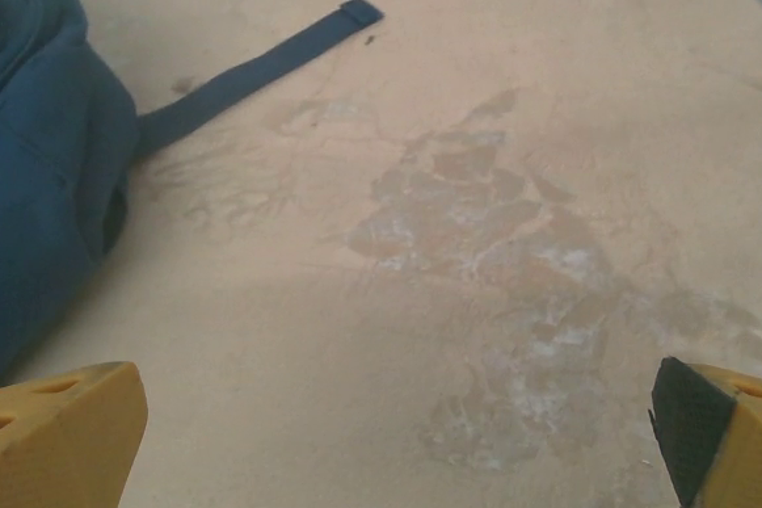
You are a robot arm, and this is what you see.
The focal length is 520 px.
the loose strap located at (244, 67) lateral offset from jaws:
left by 90 mm
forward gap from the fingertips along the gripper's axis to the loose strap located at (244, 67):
223 mm
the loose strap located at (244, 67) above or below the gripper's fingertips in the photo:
above
